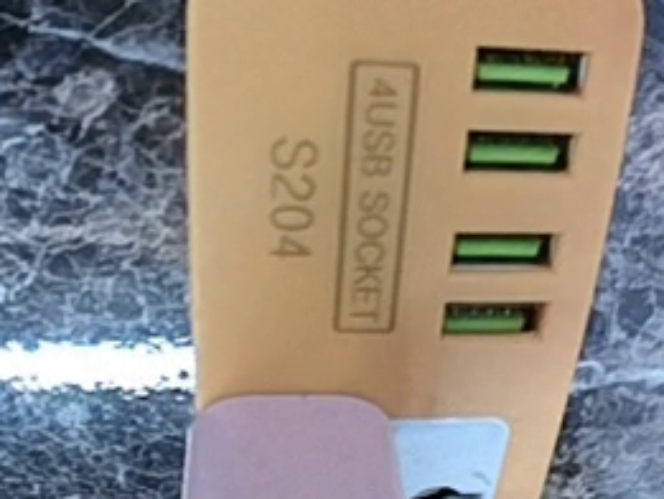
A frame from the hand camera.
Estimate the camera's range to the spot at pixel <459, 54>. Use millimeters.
~87 mm
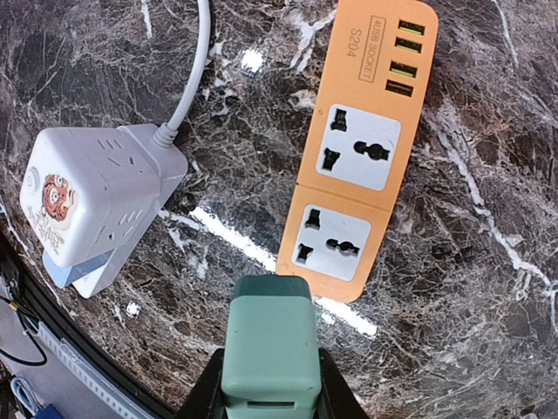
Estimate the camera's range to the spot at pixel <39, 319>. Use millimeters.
~331 mm
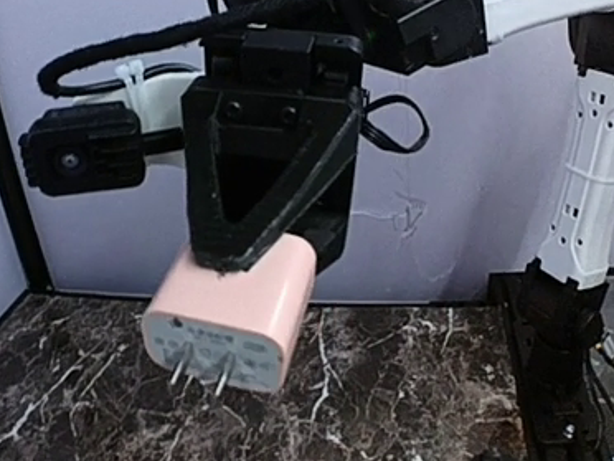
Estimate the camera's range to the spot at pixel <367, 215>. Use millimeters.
~772 mm
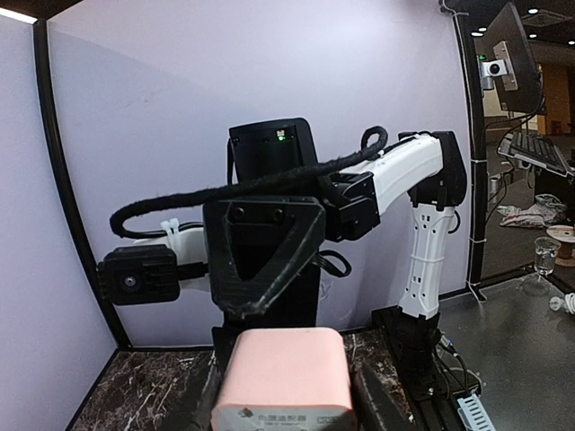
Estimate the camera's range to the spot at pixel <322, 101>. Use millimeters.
~609 mm
